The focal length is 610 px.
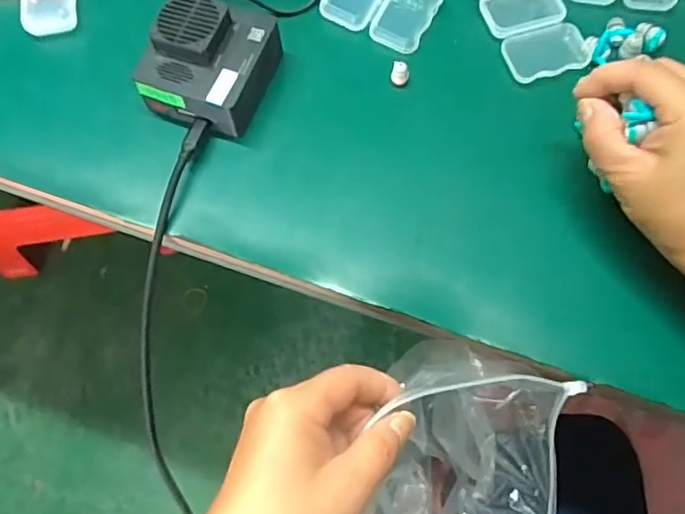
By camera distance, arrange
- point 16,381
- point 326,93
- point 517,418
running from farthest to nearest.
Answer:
point 16,381
point 326,93
point 517,418

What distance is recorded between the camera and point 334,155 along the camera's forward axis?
40.3cm

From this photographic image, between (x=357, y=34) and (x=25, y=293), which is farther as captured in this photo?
(x=25, y=293)

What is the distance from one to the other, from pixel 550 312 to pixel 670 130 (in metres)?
0.117

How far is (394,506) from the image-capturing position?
511 millimetres

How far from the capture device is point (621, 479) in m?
0.580

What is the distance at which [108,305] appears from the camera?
1.123 meters

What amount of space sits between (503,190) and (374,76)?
0.400 feet

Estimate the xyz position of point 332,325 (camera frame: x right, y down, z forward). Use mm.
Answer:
(-19, 127, 1126)

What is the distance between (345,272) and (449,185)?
8.9cm

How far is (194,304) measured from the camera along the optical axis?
113.3 cm

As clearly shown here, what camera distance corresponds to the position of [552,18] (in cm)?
42.7

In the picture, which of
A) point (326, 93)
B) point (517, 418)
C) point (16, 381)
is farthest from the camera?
point (16, 381)

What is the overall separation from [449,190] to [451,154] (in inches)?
1.10

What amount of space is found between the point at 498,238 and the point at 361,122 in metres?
0.124

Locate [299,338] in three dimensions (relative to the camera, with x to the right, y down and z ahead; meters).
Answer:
(-0.080, 0.151, 1.126)

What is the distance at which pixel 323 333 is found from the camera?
1.123 metres

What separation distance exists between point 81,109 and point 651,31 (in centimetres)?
39.4

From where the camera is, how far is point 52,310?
1.137 meters

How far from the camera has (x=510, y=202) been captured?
0.376 metres

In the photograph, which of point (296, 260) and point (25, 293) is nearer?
point (296, 260)

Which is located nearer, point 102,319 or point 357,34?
point 357,34

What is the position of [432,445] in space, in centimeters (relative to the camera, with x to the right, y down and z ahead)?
(7.2, 15.1, 48.2)
